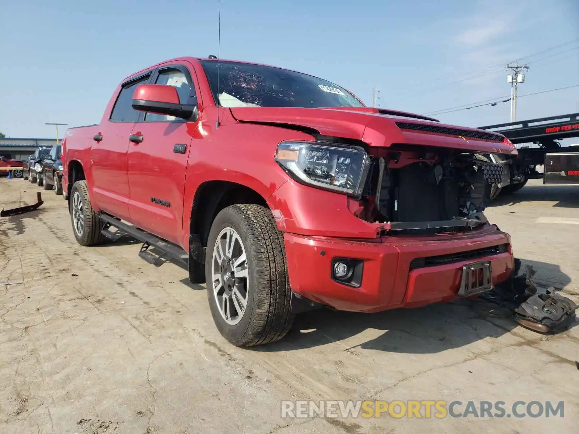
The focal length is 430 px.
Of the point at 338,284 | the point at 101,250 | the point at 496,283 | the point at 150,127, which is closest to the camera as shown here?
the point at 338,284

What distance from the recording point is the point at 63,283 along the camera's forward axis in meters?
3.92

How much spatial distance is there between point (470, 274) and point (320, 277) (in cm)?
88

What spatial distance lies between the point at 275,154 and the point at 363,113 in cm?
56

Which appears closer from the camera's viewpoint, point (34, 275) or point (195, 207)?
point (195, 207)

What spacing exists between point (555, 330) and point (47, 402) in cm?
302

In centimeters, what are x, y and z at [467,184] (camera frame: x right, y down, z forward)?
(123, -22, 294)

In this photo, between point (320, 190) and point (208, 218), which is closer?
point (320, 190)

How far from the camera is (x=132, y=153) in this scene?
12.6 ft

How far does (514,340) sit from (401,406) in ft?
3.78

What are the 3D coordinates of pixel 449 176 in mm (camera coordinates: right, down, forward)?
(1064, -268, 2824)

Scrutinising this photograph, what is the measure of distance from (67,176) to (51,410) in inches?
185

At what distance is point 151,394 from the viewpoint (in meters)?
2.11

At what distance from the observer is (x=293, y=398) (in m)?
2.09

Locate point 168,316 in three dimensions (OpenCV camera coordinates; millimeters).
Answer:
(-890, 732, 3135)

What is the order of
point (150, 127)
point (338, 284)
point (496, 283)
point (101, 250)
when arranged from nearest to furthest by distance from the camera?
point (338, 284)
point (496, 283)
point (150, 127)
point (101, 250)

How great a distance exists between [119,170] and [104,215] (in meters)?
1.10

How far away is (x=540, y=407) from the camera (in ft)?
6.59

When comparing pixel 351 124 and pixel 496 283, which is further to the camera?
pixel 496 283

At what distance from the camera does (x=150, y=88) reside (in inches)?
116

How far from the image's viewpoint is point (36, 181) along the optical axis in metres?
18.8

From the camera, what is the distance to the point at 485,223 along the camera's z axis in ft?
9.37

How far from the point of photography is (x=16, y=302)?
11.1 feet
